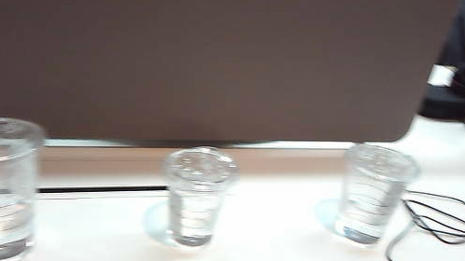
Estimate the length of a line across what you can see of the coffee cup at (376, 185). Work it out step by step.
Actual span ≈ 13.8 cm
Endpoints: (362, 243), (386, 147)
Span in the image = √((386 − 362)² + (243 − 147)²) = 99 px
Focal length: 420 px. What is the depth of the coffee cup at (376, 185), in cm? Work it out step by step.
Depth = focal length × actual span / span in the image = 420 × 13.8 / 99 = 58.5 cm
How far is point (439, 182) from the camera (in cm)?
79.9
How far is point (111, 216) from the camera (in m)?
0.58
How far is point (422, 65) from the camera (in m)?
0.80
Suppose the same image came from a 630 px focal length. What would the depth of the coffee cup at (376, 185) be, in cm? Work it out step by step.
Depth = focal length × actual span / span in the image = 630 × 13.8 / 99 = 87.8 cm
